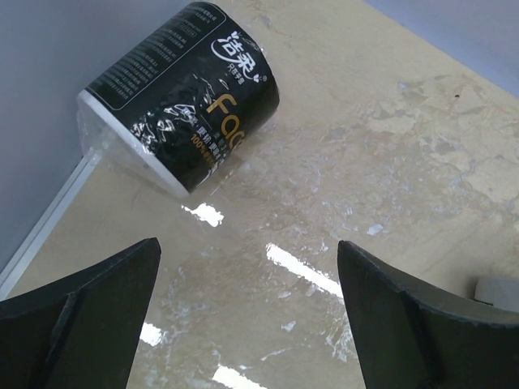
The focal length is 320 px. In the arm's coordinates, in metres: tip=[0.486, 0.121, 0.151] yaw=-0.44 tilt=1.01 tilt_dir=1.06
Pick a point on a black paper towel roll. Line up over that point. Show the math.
Black paper towel roll: pixel (184, 97)
Going straight down, the gripper lands at: (236, 250)
Offset right in the picture: about -0.037 m
Offset up in the picture: about 0.091 m
Picture right, in the arm's axes = (cos(yaw), sin(yaw)) = (cos(-0.44), sin(-0.44)) = (0.905, -0.426)
Picture up, in the arm's axes = (-sin(yaw), cos(yaw)) = (0.426, 0.905)
Move = offset right * picture right + offset up * picture up = -0.037 * (0.905, -0.426) + 0.091 * (0.426, 0.905) = (0.005, 0.098) m
Target = tip + move = (0.486, 0.121) + (0.005, 0.098) = (0.491, 0.219) m
Length of the move = sqrt(0.005^2 + 0.098^2) = 0.098 m
Lined up already (within 0.02 m)? 0.098 >= 0.02, so no
